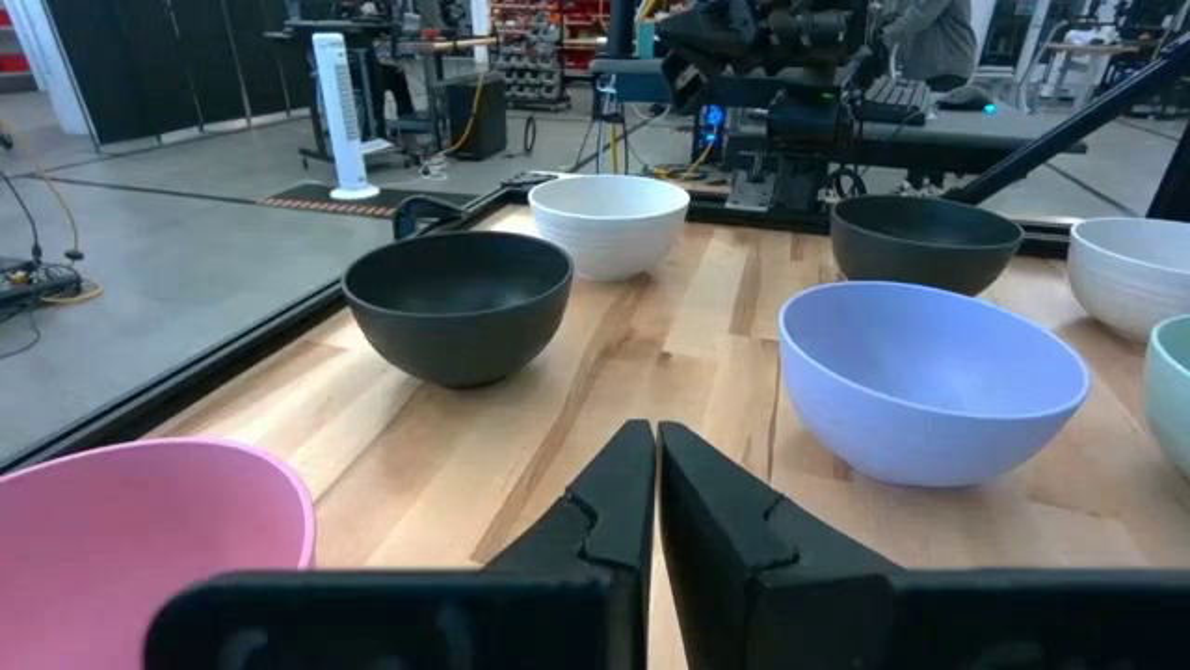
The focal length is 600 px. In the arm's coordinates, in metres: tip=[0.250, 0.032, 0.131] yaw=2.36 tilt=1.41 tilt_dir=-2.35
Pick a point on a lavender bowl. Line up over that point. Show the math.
Lavender bowl: pixel (936, 388)
Spot straight below the gripper: below the image
Error right in the image ~ 0.186 m
Error up in the image ~ 0.210 m
Image right, in the arm's axes = (cos(yaw), sin(yaw)) = (cos(2.36), sin(2.36)) = (-0.710, 0.704)
Image up, in the arm's axes = (-sin(yaw), cos(yaw)) = (-0.704, -0.710)
Move = error right * image right + error up * image up = 0.186 * (-0.710, 0.704) + 0.210 * (-0.704, -0.710) = (-0.280, -0.018) m
New position = tip + move = (0.250, 0.032) + (-0.280, -0.018) = (-0.030, 0.014) m
Distance to move = sqrt((-0.280)**2 + (-0.018)**2) = 0.281 m
Lined up before moving (within 0.02 m)? 0.281 >= 0.02, so no
